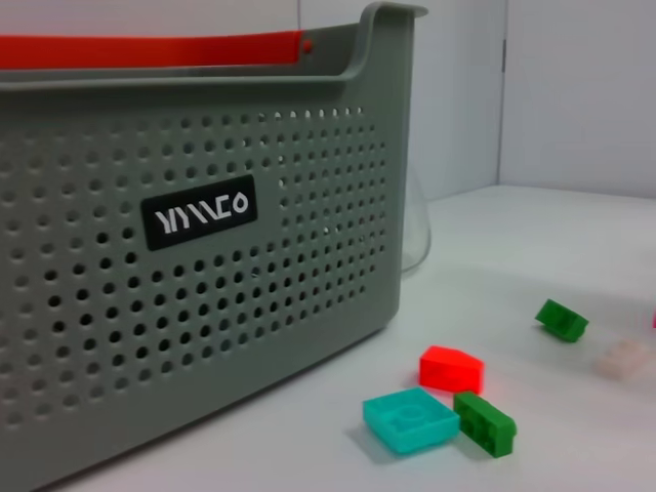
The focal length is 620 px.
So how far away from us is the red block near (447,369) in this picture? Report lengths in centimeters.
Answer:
The camera is 32.5 cm from the red block near (447,369).
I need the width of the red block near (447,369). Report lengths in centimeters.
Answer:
Somewhere near 2.3 cm.
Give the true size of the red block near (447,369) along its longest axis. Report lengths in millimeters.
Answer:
It's about 32 mm long.
